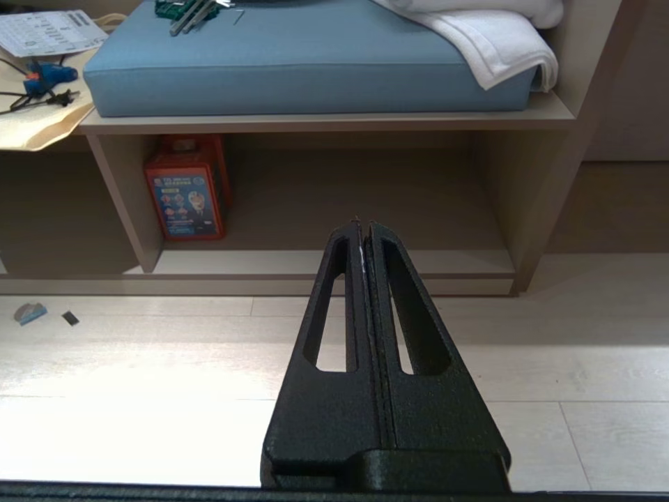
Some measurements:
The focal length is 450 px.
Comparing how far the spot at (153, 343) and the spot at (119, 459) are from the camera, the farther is the spot at (153, 343).
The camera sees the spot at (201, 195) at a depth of 96.1 cm.
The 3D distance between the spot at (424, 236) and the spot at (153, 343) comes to 63.5 cm.
